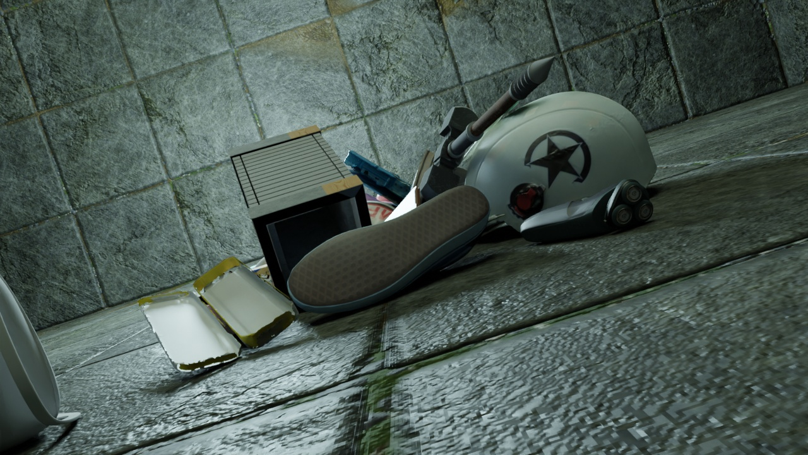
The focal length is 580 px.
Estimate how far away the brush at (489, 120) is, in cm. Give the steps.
Opposite edges: (470, 135), (510, 97)
Physical size across the view ≈ 8.0 cm
Apparent size = sqrt((510 - 470)^2 + (135 - 97)^2) = 55 px
Distance = focal length * physical size / apparent size = 580 * 8.0 / 55 = 84.4 cm
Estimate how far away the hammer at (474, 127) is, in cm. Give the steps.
Opposite edges: (536, 60), (418, 204)
Physical size across the view ≈ 22.6 cm
Apparent size = sqrt((536 - 418)^2 + (204 - 60)^2) = 186 px
Distance = focal length * physical size / apparent size = 580 * 22.6 / 186 = 70.5 cm
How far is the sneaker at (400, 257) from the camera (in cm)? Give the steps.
Opposite edges: (290, 296), (488, 215)
Physical size across the view ≈ 24.0 cm
Apparent size = sqrt((488 - 290)^2 + (296 - 215)^2) = 214 px
Distance = focal length * physical size / apparent size = 580 * 24.0 / 214 = 65.0 cm
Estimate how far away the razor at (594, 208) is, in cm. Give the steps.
Opposite edges: (524, 238), (647, 192)
Physical size across the view ≈ 13.5 cm
Apparent size = sqrt((647 - 524)^2 + (238 - 192)^2) = 131 px
Distance = focal length * physical size / apparent size = 580 * 13.5 / 131 = 59.8 cm
